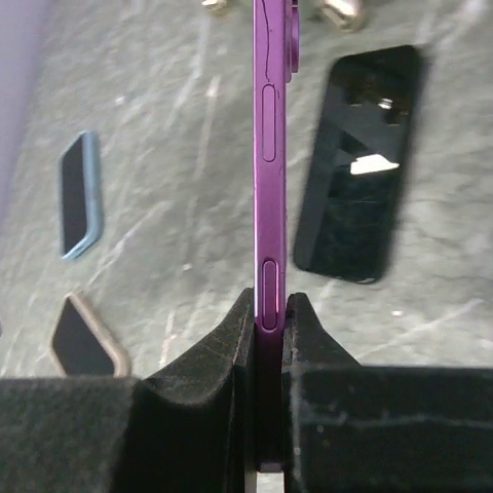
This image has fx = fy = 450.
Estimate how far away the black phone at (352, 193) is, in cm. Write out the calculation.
Actual span ~ 14.9 cm
Endpoints: (335, 277), (382, 49)
Span in pixels = sqrt((382 - 335)**2 + (277 - 49)**2) = 233 px
Depth = focal length * actual span / span in pixels = 450 * 14.9 / 233 = 28.8 cm
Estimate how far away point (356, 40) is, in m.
0.31
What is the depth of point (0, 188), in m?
0.73
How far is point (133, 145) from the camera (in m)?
0.48
